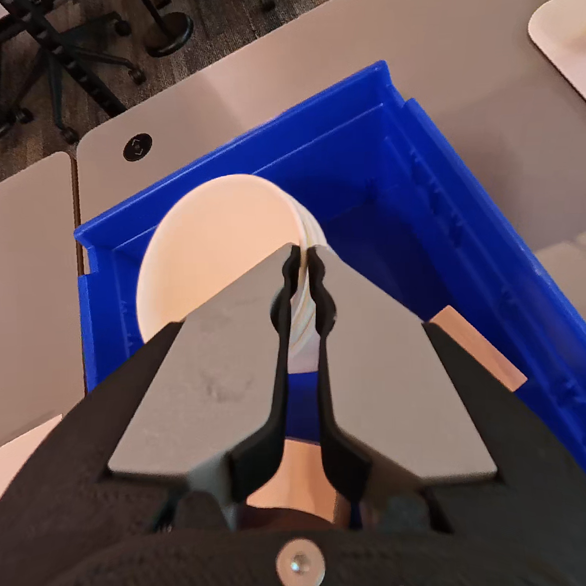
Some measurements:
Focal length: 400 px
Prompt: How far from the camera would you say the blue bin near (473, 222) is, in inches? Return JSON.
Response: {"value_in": 7.4}

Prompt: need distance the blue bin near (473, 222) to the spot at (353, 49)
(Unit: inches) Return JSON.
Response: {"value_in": 10.6}

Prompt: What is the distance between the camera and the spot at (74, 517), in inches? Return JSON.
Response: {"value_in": 2.4}

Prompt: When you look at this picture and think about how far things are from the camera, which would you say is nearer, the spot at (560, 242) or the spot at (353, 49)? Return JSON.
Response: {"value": "spot at (560, 242)"}

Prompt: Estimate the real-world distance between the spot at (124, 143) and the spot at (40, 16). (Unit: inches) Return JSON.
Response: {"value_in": 7.0}

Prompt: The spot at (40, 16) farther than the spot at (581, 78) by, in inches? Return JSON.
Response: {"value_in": 6.5}

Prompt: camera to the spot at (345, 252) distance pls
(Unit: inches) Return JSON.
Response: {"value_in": 11.8}

